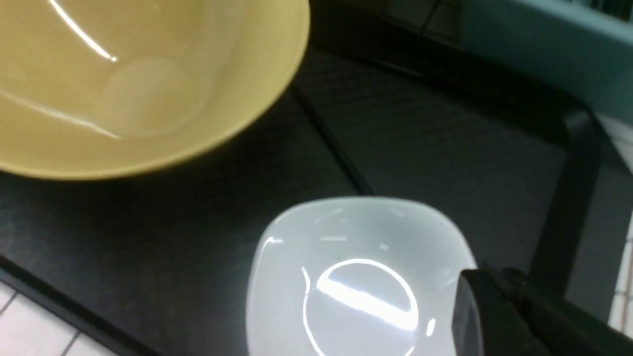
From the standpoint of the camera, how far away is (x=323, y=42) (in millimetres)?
363

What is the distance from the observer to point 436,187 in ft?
1.000

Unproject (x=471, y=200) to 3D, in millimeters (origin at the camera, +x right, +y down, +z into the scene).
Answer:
(97, 10, 301)

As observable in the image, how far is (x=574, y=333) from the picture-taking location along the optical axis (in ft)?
0.276

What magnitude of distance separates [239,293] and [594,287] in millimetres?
201

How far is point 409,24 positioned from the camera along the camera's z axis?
382 millimetres

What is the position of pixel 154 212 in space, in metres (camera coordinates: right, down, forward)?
(-0.110, 0.017, 0.290)

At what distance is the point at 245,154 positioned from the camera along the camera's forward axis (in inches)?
12.31

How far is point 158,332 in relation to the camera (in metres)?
0.255

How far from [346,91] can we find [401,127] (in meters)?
0.052

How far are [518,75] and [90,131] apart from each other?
31.1 cm

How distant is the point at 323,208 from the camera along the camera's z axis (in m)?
0.265

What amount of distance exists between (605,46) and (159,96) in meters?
0.297

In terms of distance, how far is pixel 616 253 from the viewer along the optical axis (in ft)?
0.850

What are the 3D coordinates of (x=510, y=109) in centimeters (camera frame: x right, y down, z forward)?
(13.9, -5.8, 33.9)

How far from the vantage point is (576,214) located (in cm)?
27.9

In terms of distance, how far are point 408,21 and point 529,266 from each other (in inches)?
8.86

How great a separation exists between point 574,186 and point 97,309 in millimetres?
307
